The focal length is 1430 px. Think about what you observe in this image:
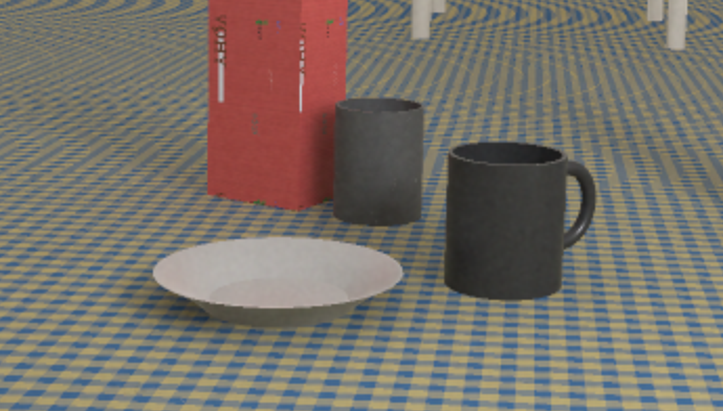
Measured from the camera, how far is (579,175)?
925mm

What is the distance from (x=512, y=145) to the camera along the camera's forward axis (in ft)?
3.044

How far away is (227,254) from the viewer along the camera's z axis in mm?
910

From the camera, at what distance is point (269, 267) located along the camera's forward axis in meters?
0.910

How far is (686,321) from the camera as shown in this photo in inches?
33.20

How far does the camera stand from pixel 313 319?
82.0 cm

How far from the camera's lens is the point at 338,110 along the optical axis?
104.7cm

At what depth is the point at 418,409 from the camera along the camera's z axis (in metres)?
0.706
